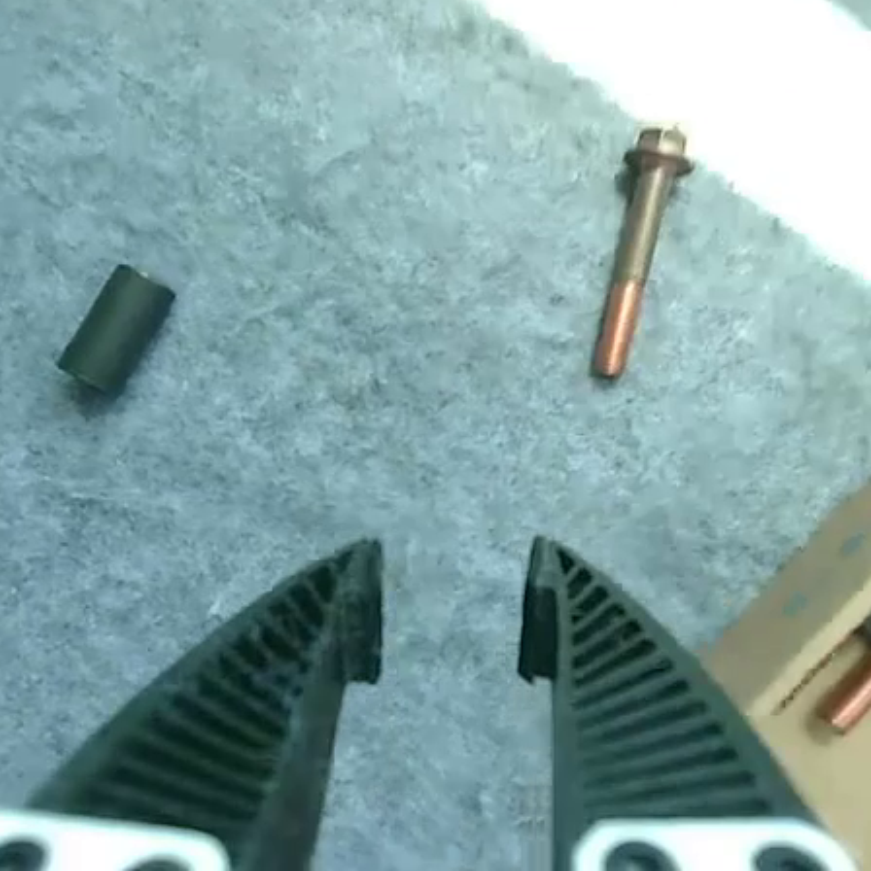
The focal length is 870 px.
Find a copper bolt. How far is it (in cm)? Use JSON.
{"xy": [636, 249], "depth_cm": 25.4}
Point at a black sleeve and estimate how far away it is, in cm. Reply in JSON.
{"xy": [117, 327], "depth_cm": 23.8}
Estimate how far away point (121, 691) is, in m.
0.24
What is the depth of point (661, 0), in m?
0.28
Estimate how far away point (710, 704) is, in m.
0.09
